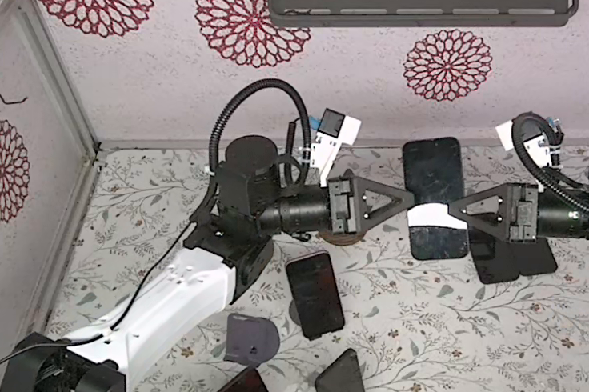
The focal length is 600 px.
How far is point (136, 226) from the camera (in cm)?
111.2
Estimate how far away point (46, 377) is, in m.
0.490
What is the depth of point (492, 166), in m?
1.208
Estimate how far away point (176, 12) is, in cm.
104.5
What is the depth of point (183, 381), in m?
0.918
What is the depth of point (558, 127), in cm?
68.3
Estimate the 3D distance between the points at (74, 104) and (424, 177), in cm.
80.0
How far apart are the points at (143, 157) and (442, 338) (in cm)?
70.3
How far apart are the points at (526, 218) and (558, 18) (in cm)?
46.0
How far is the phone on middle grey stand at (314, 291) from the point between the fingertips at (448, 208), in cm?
28.4
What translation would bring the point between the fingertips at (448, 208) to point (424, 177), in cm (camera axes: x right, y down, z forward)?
-2.8, -3.8, 0.5
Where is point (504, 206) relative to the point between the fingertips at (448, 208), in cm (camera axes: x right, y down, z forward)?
5.9, -0.3, -3.4
